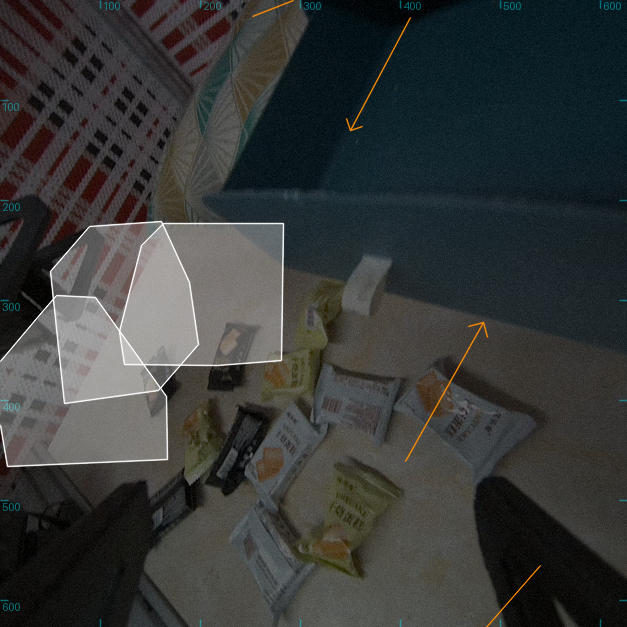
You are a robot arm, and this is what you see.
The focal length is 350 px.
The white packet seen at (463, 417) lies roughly 19.4 centimetres from the fingertips.
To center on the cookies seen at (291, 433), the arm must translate left.
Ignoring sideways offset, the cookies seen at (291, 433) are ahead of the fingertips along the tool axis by 18.4 centimetres.
